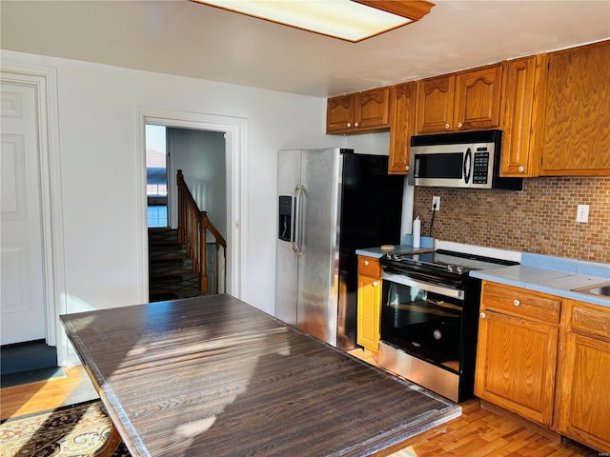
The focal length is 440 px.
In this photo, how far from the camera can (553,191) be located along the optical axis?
9.60ft

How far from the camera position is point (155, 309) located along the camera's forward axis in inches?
86.2

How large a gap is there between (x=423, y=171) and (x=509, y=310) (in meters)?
1.23

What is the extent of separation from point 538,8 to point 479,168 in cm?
113

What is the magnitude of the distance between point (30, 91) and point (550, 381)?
394 cm

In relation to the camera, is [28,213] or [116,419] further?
[28,213]

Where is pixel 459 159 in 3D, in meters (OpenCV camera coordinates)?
(1.09, -0.49, 3.07)

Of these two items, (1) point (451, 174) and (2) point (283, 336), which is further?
(1) point (451, 174)

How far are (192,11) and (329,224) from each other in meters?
1.95

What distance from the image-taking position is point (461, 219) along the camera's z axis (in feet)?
11.6

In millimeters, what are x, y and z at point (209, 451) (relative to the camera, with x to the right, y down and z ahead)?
(-231, 538, 1050)

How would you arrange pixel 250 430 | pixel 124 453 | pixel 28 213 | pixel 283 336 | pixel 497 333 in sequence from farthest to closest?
pixel 28 213 > pixel 497 333 > pixel 124 453 > pixel 283 336 > pixel 250 430

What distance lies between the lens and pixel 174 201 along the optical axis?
21.0 ft

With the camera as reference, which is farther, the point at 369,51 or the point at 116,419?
the point at 369,51

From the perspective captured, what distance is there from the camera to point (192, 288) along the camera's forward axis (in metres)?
5.34

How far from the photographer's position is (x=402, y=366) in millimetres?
3279

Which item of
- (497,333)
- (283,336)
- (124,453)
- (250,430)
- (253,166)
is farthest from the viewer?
(253,166)

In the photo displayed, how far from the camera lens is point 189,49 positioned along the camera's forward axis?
2.85 m

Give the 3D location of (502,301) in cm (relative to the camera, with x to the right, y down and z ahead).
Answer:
(120, 44, 266)

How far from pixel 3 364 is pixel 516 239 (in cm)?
385

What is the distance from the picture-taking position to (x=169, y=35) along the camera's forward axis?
2570 millimetres

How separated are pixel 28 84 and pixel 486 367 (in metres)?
3.67

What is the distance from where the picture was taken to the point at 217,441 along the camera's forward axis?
1.09m
